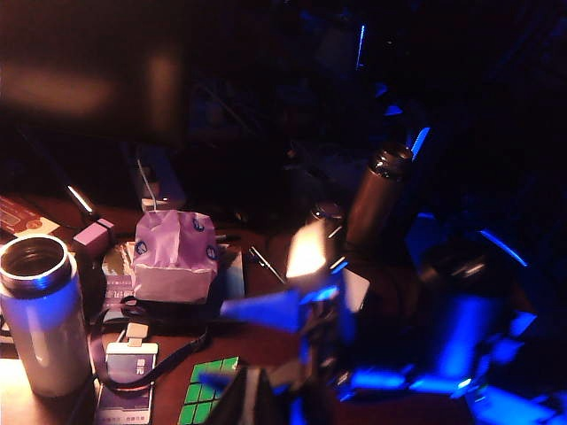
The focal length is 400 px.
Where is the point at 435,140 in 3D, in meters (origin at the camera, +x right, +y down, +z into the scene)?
(0.332, -0.169, 0.928)

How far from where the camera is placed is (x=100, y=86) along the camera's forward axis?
0.587 meters

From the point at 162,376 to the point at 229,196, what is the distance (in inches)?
14.62

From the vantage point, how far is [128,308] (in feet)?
1.788

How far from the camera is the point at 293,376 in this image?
277mm

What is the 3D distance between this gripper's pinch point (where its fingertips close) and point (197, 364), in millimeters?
472

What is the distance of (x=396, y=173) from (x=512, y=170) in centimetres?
129.7

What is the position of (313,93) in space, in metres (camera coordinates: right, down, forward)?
(0.055, -0.298, 0.996)

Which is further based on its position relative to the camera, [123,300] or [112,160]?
[112,160]

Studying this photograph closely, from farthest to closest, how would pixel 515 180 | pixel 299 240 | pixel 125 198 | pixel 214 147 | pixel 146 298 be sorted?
pixel 515 180 > pixel 214 147 > pixel 125 198 > pixel 146 298 > pixel 299 240

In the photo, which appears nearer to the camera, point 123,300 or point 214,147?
point 123,300

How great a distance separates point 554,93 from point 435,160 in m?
1.834

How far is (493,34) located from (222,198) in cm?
215.9

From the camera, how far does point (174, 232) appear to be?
1.861 feet

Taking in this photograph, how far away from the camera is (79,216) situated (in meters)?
0.680

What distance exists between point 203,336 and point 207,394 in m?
0.173

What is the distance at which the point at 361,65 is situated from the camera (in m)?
1.206

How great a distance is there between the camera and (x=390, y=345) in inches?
12.71

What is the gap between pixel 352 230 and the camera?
725 mm

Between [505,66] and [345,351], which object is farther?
[505,66]

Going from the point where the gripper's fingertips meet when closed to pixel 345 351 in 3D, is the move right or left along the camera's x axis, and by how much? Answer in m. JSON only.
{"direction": "right", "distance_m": 0.052}

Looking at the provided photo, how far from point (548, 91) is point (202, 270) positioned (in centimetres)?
250.5

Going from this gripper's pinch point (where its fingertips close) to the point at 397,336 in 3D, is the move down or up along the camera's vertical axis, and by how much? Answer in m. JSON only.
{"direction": "down", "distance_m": 0.063}

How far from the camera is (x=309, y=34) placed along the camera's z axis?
1168mm

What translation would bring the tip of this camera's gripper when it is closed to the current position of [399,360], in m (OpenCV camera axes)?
(0.094, 0.077, 0.221)

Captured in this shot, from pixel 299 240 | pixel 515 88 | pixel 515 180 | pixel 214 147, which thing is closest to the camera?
pixel 299 240

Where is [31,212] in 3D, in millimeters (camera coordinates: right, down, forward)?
(-409, -2, 637)
